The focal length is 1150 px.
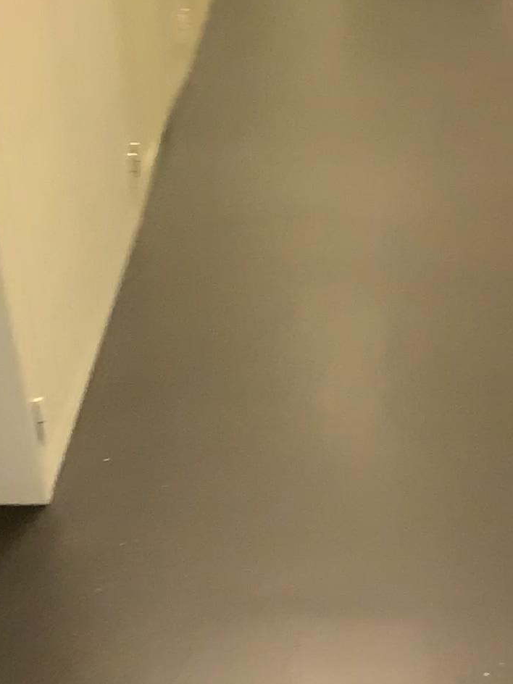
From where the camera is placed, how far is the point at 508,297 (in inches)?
96.5

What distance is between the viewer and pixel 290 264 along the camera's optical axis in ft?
8.59

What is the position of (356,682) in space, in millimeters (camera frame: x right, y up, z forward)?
(139, -474, 1666)

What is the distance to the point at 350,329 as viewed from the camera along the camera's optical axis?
239 cm

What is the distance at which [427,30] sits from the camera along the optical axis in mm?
3849

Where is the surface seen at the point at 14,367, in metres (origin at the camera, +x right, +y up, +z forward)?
(-0.39, -0.04, 1.86)

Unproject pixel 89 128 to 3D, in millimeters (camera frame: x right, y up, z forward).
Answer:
(-340, 434, 2316)

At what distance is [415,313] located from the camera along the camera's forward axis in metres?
2.42

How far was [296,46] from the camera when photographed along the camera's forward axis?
3794 millimetres

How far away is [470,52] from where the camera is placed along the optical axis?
3.66 m

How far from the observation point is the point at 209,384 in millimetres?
2267

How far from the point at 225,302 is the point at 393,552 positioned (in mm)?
815

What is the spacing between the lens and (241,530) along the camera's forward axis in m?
1.93
